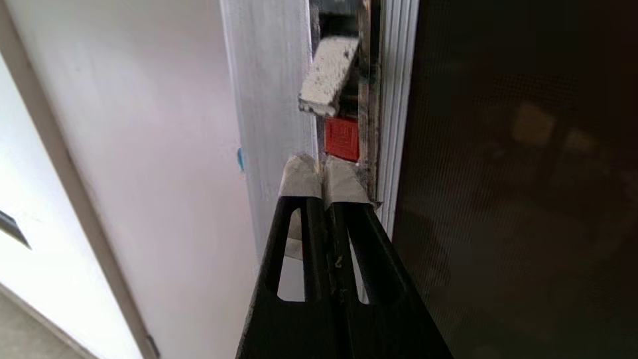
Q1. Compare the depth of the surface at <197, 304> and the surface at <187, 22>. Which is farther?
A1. The surface at <197, 304>.

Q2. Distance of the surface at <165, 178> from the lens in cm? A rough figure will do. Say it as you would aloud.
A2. Sixty-three centimetres.

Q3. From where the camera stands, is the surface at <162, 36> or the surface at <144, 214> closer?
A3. The surface at <162, 36>.

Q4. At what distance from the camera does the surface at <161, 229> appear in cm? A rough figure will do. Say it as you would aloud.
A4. Seventy-three centimetres.

